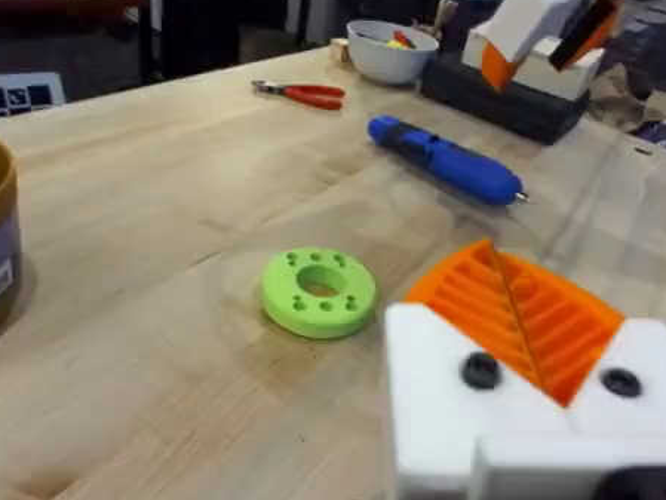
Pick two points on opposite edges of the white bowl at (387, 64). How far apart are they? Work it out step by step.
Actual span ≈ 12.5 cm
Opposite edges: (349, 44), (425, 62)
Span in the image = √((425 - 349)² + (62 - 44)²) = 78 px
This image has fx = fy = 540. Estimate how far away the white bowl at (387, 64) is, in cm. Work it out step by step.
Distance from the camera = focal length · actual span / span in the image = 540 · 12.5 / 78 = 86.5 cm
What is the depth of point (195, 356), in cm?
35.9
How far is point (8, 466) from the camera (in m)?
0.280
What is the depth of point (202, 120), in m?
0.659
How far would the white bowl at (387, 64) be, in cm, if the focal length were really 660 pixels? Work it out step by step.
Distance from the camera = focal length · actual span / span in the image = 660 · 12.5 / 78 = 105.8 cm
